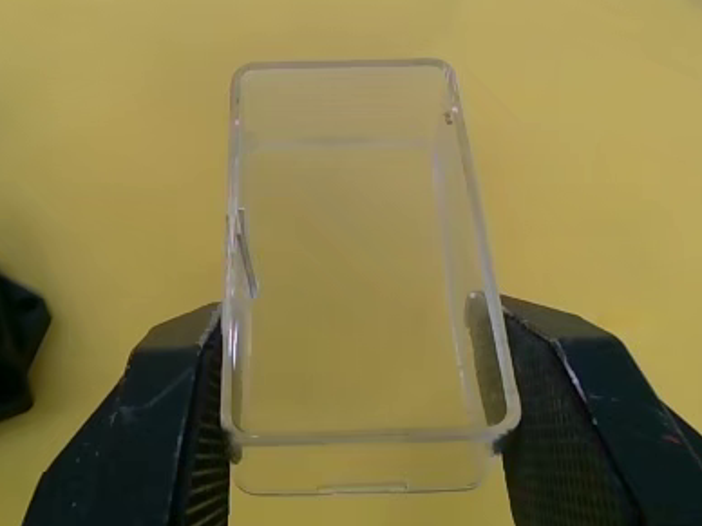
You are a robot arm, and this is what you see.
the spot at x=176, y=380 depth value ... 0.071 meters
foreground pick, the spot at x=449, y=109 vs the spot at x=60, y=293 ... the spot at x=449, y=109
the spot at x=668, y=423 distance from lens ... 0.066 meters
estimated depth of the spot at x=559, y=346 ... 0.075 meters
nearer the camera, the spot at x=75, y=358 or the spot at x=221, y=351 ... the spot at x=221, y=351
